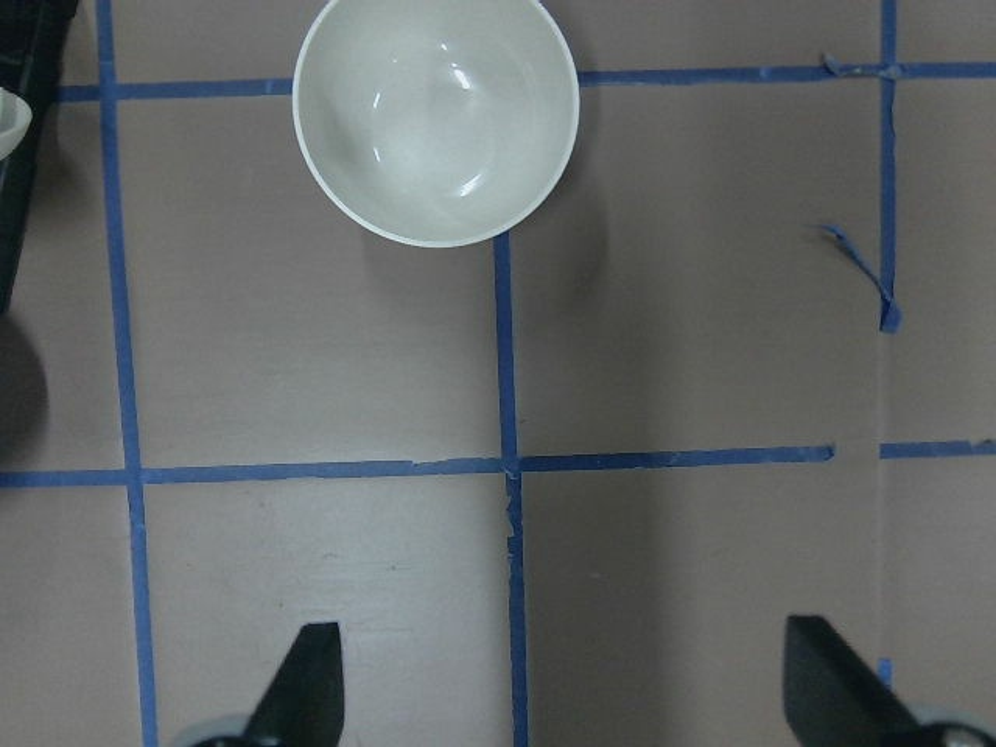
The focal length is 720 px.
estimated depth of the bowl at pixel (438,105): 437 millimeters
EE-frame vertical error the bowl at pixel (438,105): up 189 millimeters
